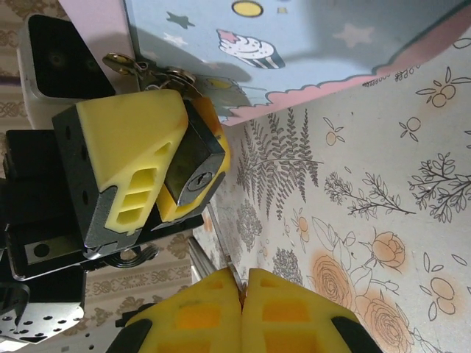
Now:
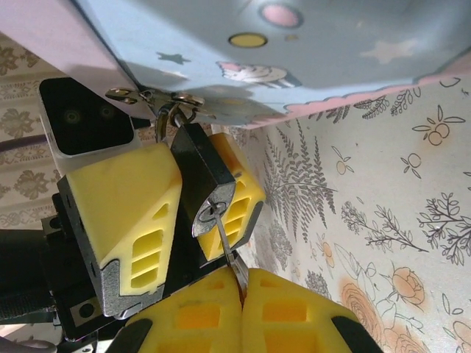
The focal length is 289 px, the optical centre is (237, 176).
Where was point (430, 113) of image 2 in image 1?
[438, 76]
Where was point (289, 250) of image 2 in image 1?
[258, 230]
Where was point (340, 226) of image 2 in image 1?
[321, 199]
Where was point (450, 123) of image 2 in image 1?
[457, 84]
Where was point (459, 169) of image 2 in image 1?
[460, 128]
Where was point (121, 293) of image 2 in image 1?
[106, 225]
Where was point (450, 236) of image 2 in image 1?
[441, 195]
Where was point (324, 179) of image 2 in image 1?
[309, 152]
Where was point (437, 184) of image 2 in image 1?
[435, 145]
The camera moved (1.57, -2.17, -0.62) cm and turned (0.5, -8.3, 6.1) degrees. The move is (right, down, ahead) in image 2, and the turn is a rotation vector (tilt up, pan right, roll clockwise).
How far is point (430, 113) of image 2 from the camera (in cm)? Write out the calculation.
Match in image 1: (438, 76)
Lens distortion: small
With the camera's turn undone = (438, 76) rotated by (-0.5, 8.3, -6.1) degrees = (493, 41)
Shift in y = 41 - 113 = -72 px
Pixels from centre = 41 - 176 = -135 px
Depth = (focal length × move down - pixels from centre × move ahead) / shift = (289 × (-2.17) - (-135) × (-0.62)) / (-72) = (-627.13 - 83.7) / (-72) = -710.83 / (-72) = 9.9 cm
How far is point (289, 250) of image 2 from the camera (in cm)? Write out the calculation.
Match in image 1: (258, 230)
Lens distortion: small
With the camera's turn undone = (258, 230) rotated by (-0.5, 8.3, -6.1) degrees = (307, 229)
Shift in y = 229 - 250 = -21 px
Pixels from centre = 229 - 176 = 53 px
Depth = (focal length × move down - pixels from centre × move ahead) / shift = (289 × (-2.17) - 53 × (-0.62)) / (-21) = (-627.13 - (-32.86)) / (-21) = -594.27 / (-21) = 28.3 cm
